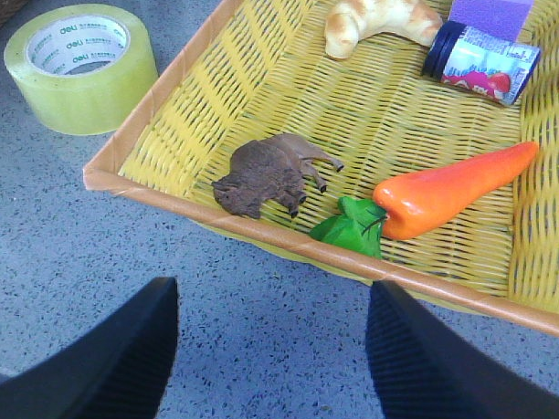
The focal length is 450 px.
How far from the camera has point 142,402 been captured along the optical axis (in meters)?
0.091

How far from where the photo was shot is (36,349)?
10.63 inches

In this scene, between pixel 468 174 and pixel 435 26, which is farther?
pixel 435 26

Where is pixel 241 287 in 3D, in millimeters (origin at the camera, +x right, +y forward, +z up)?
(-25, 294, -51)

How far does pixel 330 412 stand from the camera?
25.3cm

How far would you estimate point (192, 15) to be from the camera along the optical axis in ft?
1.508

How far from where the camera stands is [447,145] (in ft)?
1.166

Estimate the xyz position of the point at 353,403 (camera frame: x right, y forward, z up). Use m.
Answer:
(0.041, 0.255, -0.108)

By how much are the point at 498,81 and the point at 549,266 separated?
0.529 ft

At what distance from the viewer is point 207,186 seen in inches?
12.51

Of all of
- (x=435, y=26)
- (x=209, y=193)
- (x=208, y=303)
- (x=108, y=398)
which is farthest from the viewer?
(x=435, y=26)

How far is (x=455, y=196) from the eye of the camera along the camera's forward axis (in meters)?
0.292

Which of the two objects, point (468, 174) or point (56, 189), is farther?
point (56, 189)

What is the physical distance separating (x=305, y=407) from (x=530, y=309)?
0.415ft

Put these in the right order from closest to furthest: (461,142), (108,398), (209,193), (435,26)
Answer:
(108,398) < (209,193) < (461,142) < (435,26)

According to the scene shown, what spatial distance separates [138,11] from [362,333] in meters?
0.389

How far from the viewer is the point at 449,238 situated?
0.304 metres

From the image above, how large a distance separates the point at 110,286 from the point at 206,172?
0.101m

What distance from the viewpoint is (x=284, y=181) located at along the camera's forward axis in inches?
11.73

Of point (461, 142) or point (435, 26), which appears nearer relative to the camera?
point (461, 142)

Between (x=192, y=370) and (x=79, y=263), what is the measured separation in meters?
0.108

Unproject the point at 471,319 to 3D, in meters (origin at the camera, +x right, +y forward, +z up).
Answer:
(0.120, 0.286, -0.069)

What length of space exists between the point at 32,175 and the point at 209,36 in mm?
170
